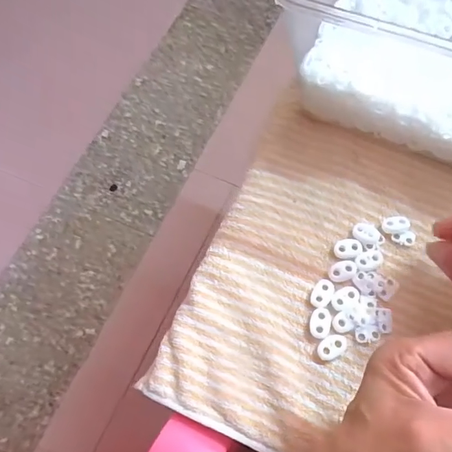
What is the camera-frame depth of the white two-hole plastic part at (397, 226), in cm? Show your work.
Edge pixels: (380, 226), (410, 223)
Real size across the view ≈ 2.5 cm
Apparent size = sqrt((410 - 380)^2 + (226 - 223)^2) = 30 px
Focal length ≈ 430 px
Distance = focal length * real size / apparent size = 430 * 2.5 / 30 = 35.8 cm
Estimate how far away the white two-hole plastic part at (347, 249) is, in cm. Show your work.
Edge pixels: (332, 249), (363, 249)
Real size across the view ≈ 2.4 cm
Apparent size = 363 - 332 = 31 px
Distance = focal length * real size / apparent size = 430 * 2.4 / 31 = 33.3 cm
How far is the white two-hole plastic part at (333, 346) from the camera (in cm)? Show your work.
Edge pixels: (316, 348), (347, 348)
Real size across the view ≈ 2.2 cm
Apparent size = 347 - 316 = 31 px
Distance = focal length * real size / apparent size = 430 * 2.2 / 31 = 30.5 cm
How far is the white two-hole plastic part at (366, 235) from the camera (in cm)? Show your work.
Edge pixels: (351, 233), (381, 233)
Real size across the view ≈ 2.4 cm
Apparent size = 381 - 351 = 30 px
Distance = focal length * real size / apparent size = 430 * 2.4 / 30 = 34.4 cm
